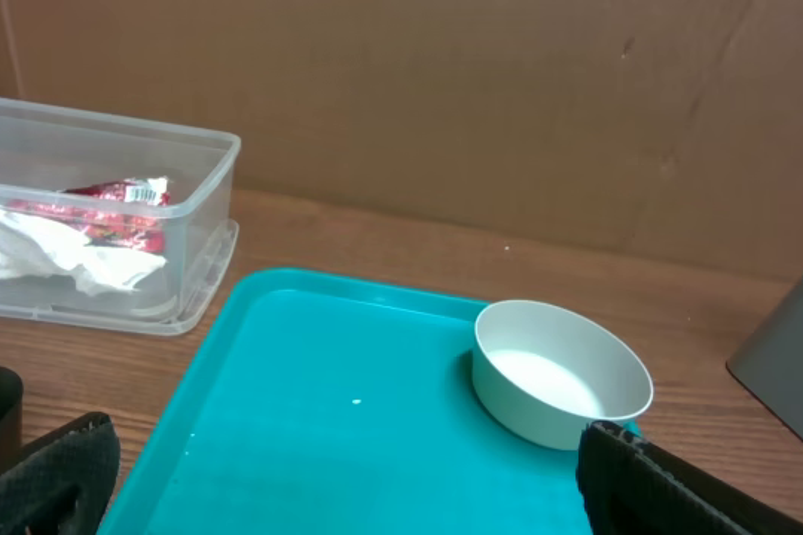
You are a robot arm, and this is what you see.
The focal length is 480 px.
How far past the fingertips, in the pointing direction, is the red snack wrapper at <113, 229>? Reply in plain English. 0.228 metres or so.
gap between jaw tips and the tray at <327, 436>? Reply in plain English. Close to 0.216 metres.
Sideways distance, fingertips to the red snack wrapper at <113, 229>? Reply in plain English. My estimate is 0.158 metres to the left.
